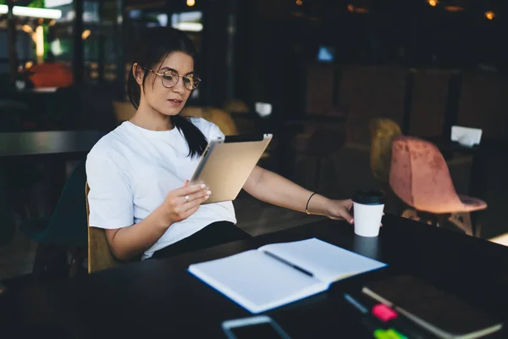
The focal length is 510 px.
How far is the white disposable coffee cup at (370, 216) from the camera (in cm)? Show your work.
Edge pixels: (368, 190), (368, 237)
True size parallel to the image plane ≈ 13.1 cm
Apparent size = 237 - 190 = 47 px
Depth = focal length × true size / apparent size = 510 × 13.1 / 47 = 142.1 cm
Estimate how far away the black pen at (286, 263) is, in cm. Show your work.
Edge pixels: (263, 250), (313, 276)
True size parallel to the image plane ≈ 13.3 cm
Apparent size = √((313 - 263)² + (276 - 250)²) = 56 px
Depth = focal length × true size / apparent size = 510 × 13.3 / 56 = 121.1 cm
